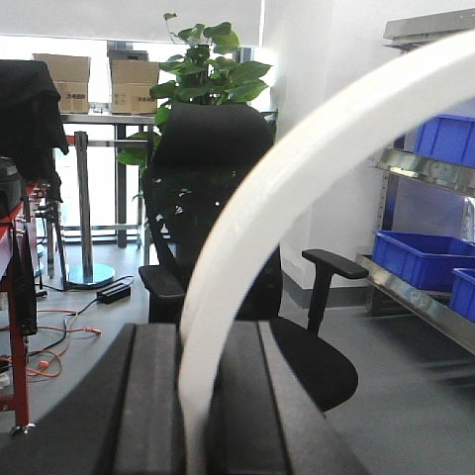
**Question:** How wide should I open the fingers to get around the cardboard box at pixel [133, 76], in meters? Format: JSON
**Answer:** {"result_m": 0.19}

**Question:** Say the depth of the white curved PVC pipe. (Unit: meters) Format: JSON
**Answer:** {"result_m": 0.07}

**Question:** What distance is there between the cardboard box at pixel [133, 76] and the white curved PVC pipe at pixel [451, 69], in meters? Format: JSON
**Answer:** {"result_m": 2.60}

